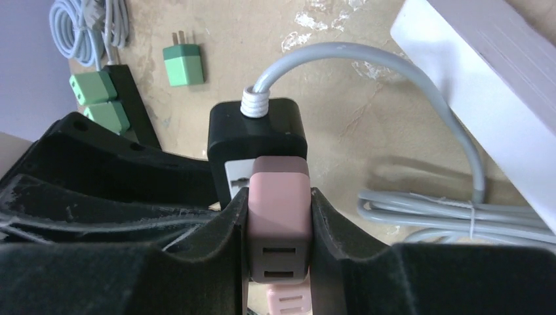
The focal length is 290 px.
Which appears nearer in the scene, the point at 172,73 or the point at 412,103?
the point at 412,103

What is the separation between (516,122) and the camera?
138 millimetres

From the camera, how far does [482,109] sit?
148 mm

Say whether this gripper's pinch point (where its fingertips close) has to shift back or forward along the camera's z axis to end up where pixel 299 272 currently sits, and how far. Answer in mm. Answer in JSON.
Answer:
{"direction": "back", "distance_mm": 29}

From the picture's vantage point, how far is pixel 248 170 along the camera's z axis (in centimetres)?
14.2

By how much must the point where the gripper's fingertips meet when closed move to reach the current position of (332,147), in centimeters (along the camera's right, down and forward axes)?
(4.7, -2.9, 11.9)

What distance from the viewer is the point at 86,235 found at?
0.442ft

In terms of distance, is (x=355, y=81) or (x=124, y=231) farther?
(x=355, y=81)

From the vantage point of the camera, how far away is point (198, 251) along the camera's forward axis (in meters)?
0.068

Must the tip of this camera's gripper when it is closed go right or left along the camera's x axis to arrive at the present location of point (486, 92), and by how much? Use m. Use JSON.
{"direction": "right", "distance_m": 0.105}

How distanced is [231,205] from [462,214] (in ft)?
0.584

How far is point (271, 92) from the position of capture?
29.2 cm

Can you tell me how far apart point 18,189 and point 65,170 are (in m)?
0.032

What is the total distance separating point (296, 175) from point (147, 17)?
374mm

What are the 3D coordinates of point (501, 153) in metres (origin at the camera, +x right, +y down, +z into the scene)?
(0.116, -0.004, 0.149)

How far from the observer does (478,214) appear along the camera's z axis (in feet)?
0.660

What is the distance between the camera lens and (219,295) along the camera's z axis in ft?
0.214

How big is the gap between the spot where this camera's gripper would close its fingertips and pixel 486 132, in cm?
11.5

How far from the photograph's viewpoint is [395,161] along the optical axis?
0.778 feet

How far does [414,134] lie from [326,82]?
0.287 feet

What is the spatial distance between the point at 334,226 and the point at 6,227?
0.139m

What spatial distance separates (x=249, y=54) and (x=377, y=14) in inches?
5.30

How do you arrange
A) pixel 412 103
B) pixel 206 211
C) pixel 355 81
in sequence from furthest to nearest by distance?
pixel 355 81
pixel 412 103
pixel 206 211

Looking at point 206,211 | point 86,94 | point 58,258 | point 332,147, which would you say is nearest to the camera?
point 58,258

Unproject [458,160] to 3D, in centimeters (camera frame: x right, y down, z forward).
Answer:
(13.0, -0.1, 20.9)

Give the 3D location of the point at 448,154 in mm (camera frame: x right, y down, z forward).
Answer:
(124, -6, 212)

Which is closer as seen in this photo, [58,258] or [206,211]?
[58,258]
